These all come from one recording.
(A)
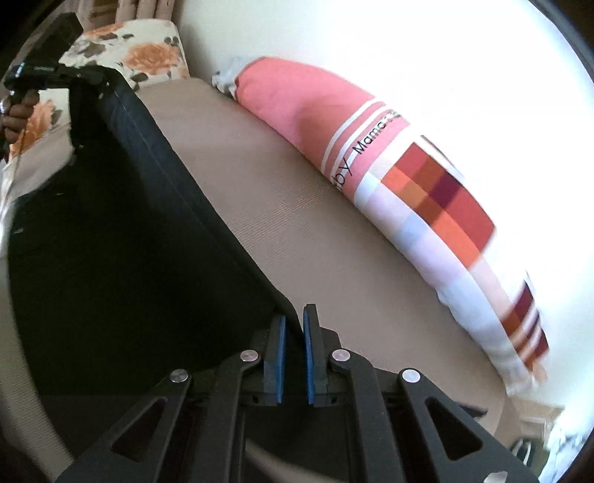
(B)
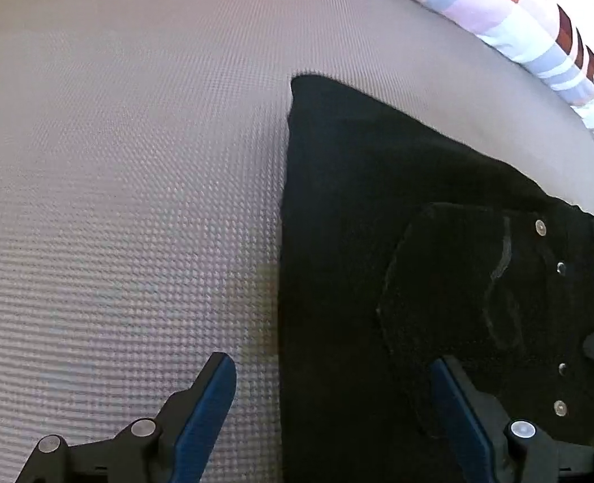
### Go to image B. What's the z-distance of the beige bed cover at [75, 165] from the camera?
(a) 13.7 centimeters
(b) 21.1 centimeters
(a)

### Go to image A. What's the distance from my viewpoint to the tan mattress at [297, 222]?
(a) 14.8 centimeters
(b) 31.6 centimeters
(b)

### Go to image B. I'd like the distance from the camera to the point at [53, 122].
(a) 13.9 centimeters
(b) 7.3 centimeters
(a)

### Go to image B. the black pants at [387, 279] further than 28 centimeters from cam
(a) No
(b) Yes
(a)

